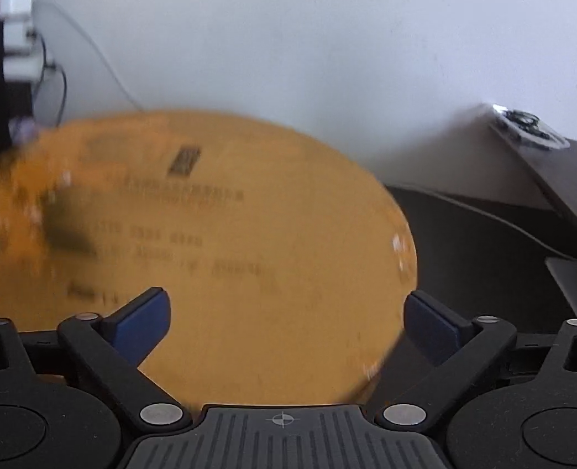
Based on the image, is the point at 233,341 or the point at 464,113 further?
the point at 464,113

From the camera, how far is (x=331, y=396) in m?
0.198

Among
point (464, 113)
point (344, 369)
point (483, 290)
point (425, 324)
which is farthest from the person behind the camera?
point (464, 113)

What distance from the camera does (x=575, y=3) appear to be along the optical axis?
0.404 metres

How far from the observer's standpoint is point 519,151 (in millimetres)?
447

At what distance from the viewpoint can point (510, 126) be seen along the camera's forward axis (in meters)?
0.475

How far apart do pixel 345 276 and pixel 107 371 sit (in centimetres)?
20.9

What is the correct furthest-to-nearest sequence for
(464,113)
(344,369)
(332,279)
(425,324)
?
(464,113) > (332,279) > (344,369) > (425,324)

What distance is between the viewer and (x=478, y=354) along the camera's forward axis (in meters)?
0.077

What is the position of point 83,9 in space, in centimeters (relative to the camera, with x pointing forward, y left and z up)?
(51.1, 32.1, 34.3)

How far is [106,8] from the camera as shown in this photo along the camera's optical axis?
50.8cm

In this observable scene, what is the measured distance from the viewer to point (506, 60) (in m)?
0.473

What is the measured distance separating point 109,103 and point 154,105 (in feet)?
0.271

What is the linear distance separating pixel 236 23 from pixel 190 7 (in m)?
0.072

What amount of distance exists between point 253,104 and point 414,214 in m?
0.274

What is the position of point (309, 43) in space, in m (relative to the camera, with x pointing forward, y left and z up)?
(0.510, -0.029, 0.254)

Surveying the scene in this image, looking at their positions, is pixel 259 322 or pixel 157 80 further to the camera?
pixel 157 80

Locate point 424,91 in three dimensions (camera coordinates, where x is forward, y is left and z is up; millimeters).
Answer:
(519, -188, 194)

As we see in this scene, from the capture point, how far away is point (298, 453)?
0.053 m

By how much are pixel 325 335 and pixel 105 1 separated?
57.1 cm

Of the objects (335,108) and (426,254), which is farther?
(335,108)

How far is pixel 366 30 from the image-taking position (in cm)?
48.8

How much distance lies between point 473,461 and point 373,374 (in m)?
0.171
